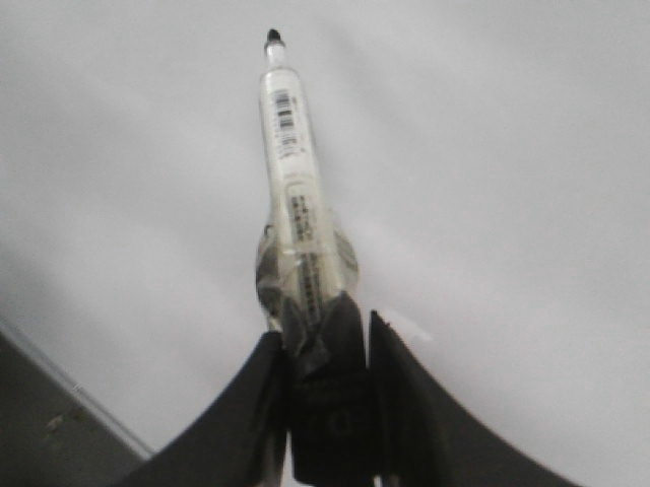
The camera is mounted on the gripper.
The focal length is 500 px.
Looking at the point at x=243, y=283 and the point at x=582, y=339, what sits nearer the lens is the point at x=582, y=339.
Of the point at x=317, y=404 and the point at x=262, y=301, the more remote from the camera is the point at x=262, y=301.
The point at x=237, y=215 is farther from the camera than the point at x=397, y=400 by 0.19 meters.
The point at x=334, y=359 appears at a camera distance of 0.10 meters.
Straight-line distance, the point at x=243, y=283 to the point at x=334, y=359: 0.19 meters.
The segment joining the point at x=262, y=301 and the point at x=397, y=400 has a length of 0.05 meters.
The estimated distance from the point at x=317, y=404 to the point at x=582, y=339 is 0.19 meters.
